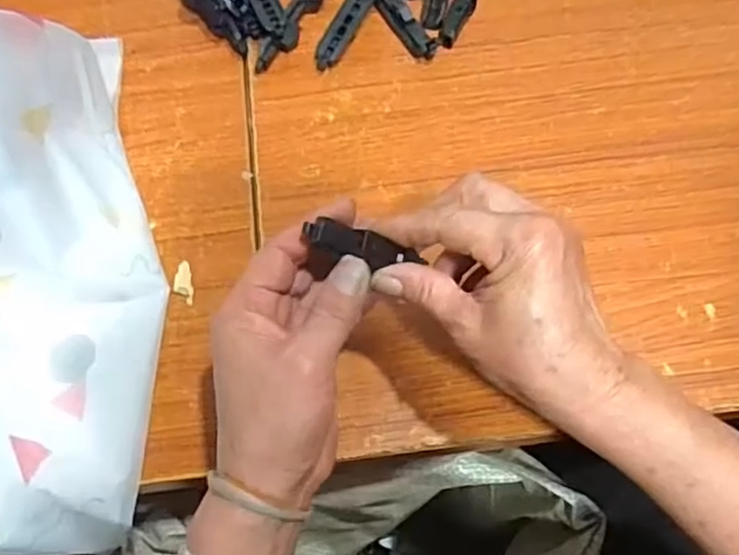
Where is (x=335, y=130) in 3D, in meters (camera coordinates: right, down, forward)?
(-0.023, -0.101, 0.492)

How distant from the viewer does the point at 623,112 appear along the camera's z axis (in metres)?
0.488

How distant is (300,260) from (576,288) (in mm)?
137

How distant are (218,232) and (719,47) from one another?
0.382 meters

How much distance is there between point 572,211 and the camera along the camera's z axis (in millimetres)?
458

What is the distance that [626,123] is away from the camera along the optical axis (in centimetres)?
48.4

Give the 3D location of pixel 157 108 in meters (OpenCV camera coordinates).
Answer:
(-0.151, -0.119, 0.504)

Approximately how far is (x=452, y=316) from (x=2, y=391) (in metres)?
0.279

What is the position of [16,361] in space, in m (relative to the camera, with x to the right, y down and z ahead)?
(-0.214, 0.052, 0.417)

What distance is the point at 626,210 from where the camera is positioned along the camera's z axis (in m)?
0.456

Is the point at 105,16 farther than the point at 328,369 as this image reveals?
Yes

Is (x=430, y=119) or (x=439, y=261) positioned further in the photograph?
(x=430, y=119)

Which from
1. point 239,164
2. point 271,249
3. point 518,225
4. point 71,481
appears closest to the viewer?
point 518,225

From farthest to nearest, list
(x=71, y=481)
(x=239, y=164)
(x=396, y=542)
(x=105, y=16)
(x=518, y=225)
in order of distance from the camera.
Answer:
(x=396, y=542), (x=105, y=16), (x=239, y=164), (x=71, y=481), (x=518, y=225)

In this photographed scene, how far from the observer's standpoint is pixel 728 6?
522 mm

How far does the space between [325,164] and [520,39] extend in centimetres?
17.7

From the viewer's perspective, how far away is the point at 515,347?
302mm

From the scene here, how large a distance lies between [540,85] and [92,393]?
367mm

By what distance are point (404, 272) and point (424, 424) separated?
0.110 m

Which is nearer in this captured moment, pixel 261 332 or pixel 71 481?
pixel 261 332

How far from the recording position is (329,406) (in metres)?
0.317

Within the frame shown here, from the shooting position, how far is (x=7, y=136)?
38.7 centimetres

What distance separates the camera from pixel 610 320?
1.392 feet
